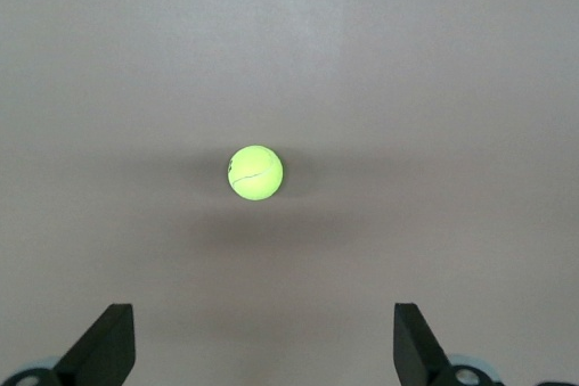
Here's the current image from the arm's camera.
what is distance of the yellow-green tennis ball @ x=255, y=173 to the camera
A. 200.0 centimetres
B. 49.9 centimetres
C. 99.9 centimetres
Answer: B.
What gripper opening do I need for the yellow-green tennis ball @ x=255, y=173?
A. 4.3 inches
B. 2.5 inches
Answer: B.
